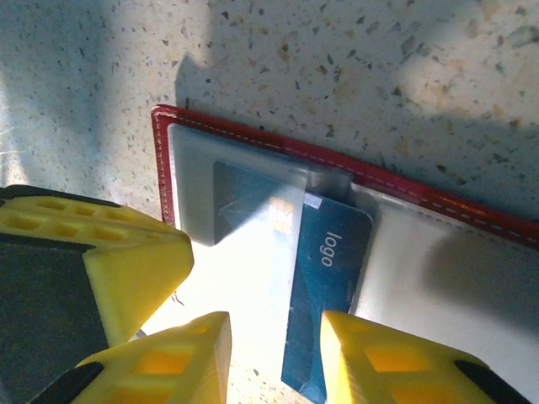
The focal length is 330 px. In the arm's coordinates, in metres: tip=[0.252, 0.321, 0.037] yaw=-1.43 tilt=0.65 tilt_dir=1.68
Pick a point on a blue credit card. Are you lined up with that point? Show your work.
Blue credit card: pixel (335, 229)
Where the gripper would land if it went straight down: (312, 290)
Error right in the image ~ 0.007 m
Error up in the image ~ 0.025 m
Image right, in the arm's axes = (cos(yaw), sin(yaw)) = (cos(-1.43), sin(-1.43)) = (0.140, -0.990)
Image up, in the arm's axes = (-sin(yaw), cos(yaw)) = (0.990, 0.140)
Move = error right * image right + error up * image up = 0.007 * (0.140, -0.990) + 0.025 * (0.990, 0.140) = (0.026, -0.003) m
New position = tip + move = (0.252, 0.321) + (0.026, -0.003) = (0.278, 0.318) m
Length of the move = sqrt(0.026**2 + (-0.003)**2) = 0.026 m
Lined up (within 0.02 m)? 0.026 >= 0.02, so no
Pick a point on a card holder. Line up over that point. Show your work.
Card holder: pixel (450, 271)
Where the gripper would land if it went straight down: (312, 290)
Error right in the image ~ 0.037 m
Error up in the image ~ 0.023 m
Image right, in the arm's axes = (cos(yaw), sin(yaw)) = (cos(-1.43), sin(-1.43)) = (0.140, -0.990)
Image up, in the arm's axes = (-sin(yaw), cos(yaw)) = (0.990, 0.140)
Move = error right * image right + error up * image up = 0.037 * (0.140, -0.990) + 0.023 * (0.990, 0.140) = (0.028, -0.033) m
New position = tip + move = (0.252, 0.321) + (0.028, -0.033) = (0.280, 0.288) m
Length of the move = sqrt(0.028**2 + (-0.033)**2) = 0.043 m
Lined up before the move (within 0.02 m)? 0.043 >= 0.02, so no
